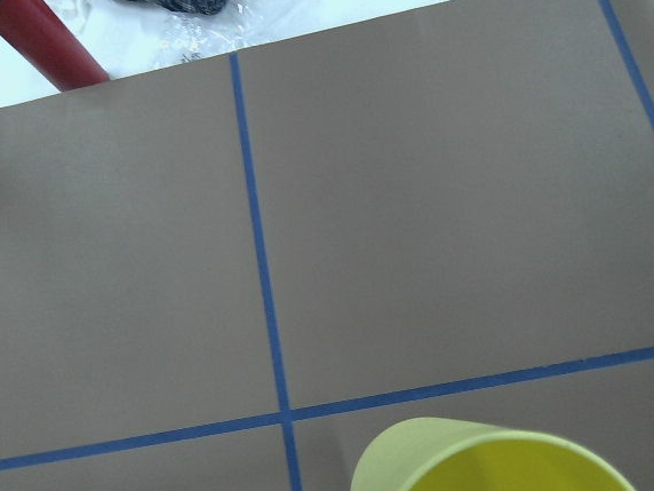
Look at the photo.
the spot at pixel (262, 168) depth from viewpoint (inches) = 22.1
the spot at pixel (232, 248) depth from viewpoint (inches) = 21.2
camera-to-spot at pixel (102, 169) distance (inches) = 23.1
measured distance the spot at pixel (14, 481) to the spot at pixel (72, 240) (inches) = 9.5
depth of the spot at pixel (623, 400) (inches) = 17.7
the spot at pixel (72, 240) camera depth (inches) = 22.2
